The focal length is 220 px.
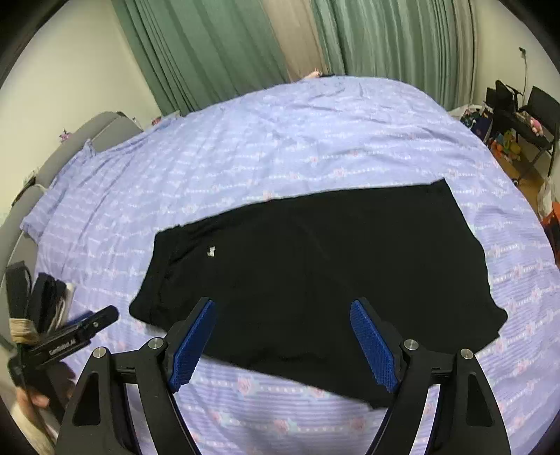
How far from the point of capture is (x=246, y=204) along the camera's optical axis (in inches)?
14.70

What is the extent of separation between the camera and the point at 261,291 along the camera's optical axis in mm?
268

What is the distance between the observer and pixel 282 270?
0.28m

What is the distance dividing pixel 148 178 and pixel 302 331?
0.67m

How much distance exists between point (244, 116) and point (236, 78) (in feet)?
4.69

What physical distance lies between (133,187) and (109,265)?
32.6 cm

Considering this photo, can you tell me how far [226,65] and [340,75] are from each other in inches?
41.31

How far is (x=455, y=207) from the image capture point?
27.1 cm

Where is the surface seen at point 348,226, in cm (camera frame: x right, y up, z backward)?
(9.3, 2.0, -29.7)

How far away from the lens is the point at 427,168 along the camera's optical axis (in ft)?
1.14

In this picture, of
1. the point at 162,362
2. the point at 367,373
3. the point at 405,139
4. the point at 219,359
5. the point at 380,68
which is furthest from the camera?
the point at 380,68

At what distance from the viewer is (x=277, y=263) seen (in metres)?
0.29

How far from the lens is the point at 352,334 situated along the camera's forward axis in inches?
8.18

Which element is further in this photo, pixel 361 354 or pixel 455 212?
pixel 455 212

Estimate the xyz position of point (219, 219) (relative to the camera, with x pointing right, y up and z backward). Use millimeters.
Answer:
(-107, 36, -357)

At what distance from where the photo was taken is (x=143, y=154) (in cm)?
82.8

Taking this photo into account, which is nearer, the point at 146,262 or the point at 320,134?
the point at 146,262
